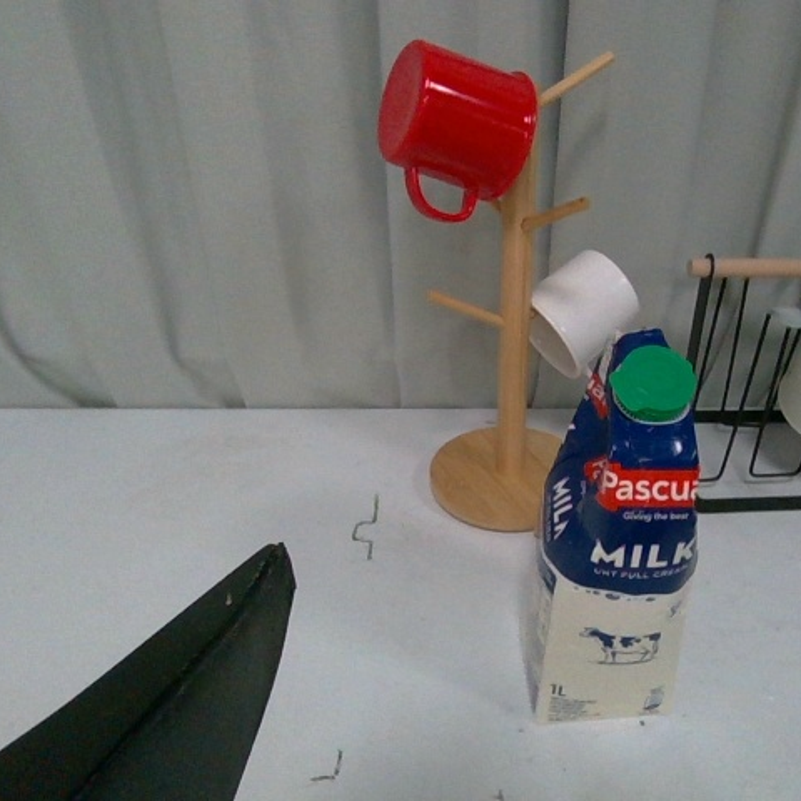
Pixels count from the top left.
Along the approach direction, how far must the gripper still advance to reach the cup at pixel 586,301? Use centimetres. 36.1 centimetres
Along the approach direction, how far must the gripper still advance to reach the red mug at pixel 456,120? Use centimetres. 30.5 centimetres
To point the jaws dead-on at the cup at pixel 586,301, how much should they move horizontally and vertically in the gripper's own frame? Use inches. 2.2 inches right, then 3.8 inches down
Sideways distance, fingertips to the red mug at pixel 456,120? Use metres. 0.028 metres left
